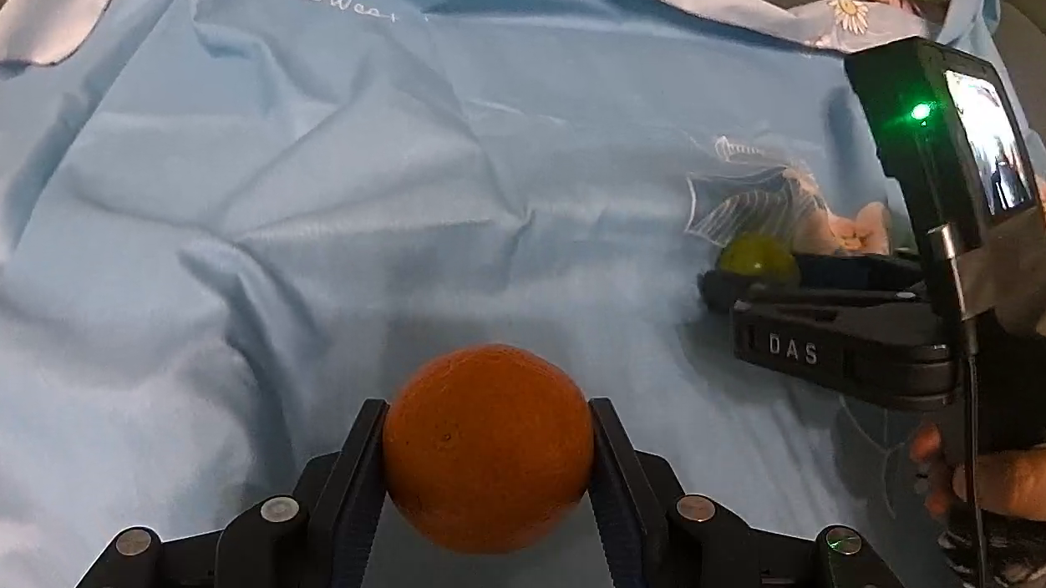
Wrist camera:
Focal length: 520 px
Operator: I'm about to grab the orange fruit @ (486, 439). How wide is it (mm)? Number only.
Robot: 42
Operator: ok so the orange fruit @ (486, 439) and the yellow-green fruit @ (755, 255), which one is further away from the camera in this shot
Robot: yellow-green fruit
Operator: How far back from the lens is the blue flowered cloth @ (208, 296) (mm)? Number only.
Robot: 142
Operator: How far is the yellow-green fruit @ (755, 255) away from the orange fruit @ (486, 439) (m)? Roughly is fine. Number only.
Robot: 0.18
